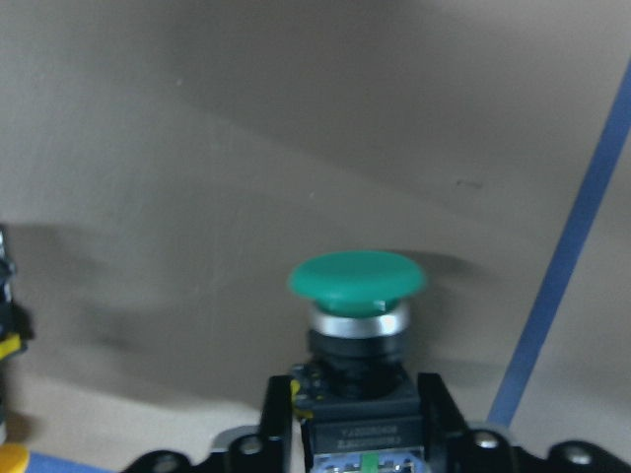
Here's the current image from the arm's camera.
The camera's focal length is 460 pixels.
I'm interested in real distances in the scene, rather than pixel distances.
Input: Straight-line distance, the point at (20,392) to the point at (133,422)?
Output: 0.038 m
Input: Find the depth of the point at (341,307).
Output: 0.134 m
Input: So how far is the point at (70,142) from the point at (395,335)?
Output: 0.118 m
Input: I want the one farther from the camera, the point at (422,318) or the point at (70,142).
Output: the point at (422,318)
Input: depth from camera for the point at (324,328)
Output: 0.135 m
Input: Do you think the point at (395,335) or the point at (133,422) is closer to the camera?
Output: the point at (395,335)
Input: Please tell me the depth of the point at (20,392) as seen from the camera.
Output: 0.152 m
